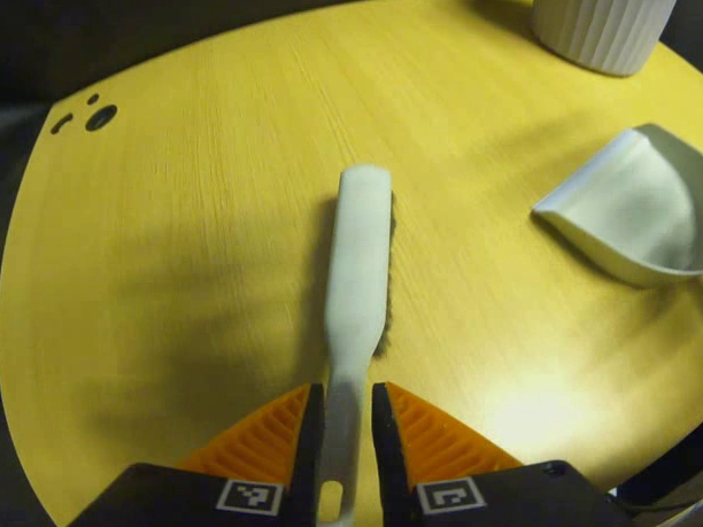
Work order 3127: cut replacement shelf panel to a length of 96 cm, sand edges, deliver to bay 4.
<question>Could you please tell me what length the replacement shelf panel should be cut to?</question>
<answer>The shelf panel should be cut to 96 cm.</answer>
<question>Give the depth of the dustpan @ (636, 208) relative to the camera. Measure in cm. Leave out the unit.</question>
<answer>22.6</answer>
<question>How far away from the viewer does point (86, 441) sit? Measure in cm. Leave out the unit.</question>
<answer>19.5</answer>
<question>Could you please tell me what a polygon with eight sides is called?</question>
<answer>An octagon</answer>
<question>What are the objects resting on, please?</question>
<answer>A yellow wooden tabletop</answer>
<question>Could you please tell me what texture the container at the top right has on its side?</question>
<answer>Its side has vertical ribs.</answer>
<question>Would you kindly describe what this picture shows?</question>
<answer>A gripper with orange and black fingers is positioned at the handle of a small white brush on a yellow wooden table, with a white dustpan and a ribbed white container to the right.</answer>
